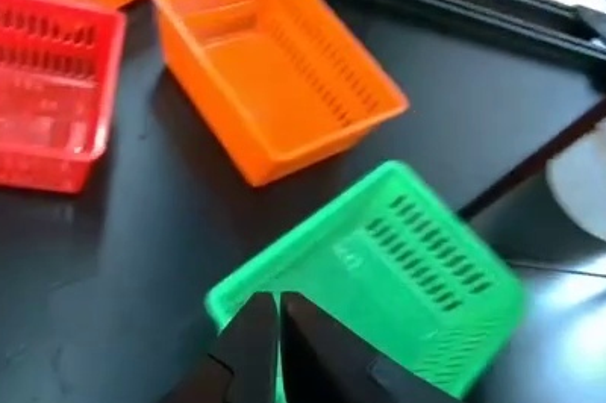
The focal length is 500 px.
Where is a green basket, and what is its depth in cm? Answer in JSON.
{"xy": [381, 258], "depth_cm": 31.4}
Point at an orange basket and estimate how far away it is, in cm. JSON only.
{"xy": [293, 93], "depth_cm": 35.7}
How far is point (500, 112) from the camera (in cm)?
40.6
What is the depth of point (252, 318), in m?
0.09
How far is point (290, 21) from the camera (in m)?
0.35
